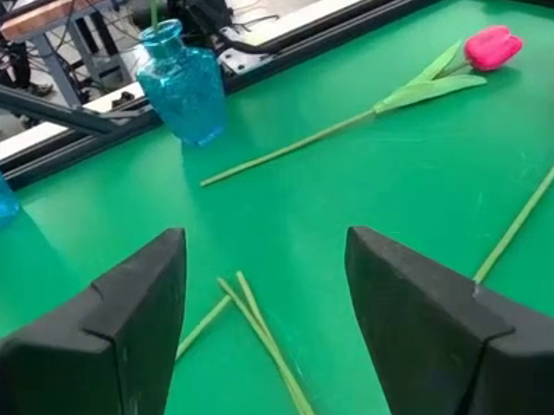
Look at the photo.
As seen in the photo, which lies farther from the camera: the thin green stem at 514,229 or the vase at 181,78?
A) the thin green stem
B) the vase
B
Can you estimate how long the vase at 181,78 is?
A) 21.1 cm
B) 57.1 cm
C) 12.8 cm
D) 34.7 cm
C
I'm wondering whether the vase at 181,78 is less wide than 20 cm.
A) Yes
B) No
A
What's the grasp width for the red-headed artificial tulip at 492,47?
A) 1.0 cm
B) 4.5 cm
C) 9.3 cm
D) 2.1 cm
B
